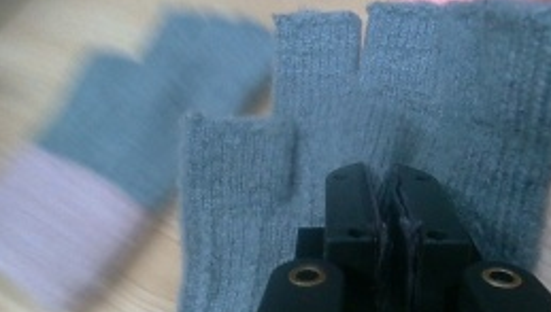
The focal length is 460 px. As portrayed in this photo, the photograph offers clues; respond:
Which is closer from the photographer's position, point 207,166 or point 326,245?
point 326,245

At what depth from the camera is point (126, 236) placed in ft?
0.63

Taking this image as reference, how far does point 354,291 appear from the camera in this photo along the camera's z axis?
0.07 meters

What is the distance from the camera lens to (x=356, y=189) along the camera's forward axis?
91mm

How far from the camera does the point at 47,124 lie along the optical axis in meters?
0.24

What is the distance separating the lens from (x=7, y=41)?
0.999 ft

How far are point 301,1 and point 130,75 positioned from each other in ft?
0.31

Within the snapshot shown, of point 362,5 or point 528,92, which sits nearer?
point 528,92

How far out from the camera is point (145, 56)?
0.822 ft

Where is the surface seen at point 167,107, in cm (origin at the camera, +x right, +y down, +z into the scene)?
(-4.8, -2.2, 22.0)

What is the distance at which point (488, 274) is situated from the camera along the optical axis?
0.222 feet

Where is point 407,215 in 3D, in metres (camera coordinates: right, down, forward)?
(0.024, 0.011, 0.082)

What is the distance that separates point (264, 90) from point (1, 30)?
0.20 meters

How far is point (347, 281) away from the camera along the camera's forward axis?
2.96 inches

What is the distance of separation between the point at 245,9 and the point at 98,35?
8.8cm

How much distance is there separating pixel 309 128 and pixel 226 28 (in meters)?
0.12

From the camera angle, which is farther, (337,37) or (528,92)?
(337,37)
